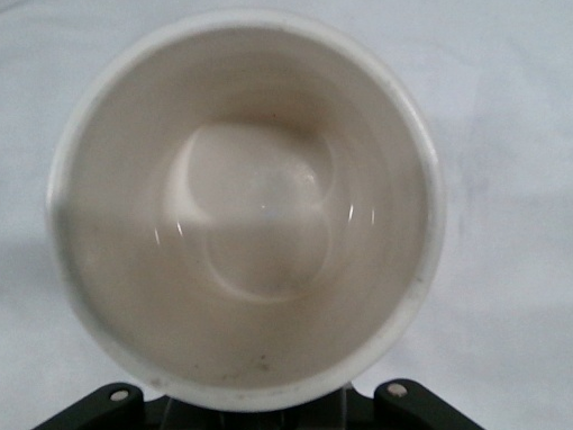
* **width across the cup:** 3.8 in
* **the cup at 246,199 / the cloth at 516,30 distance:** 6.5 in
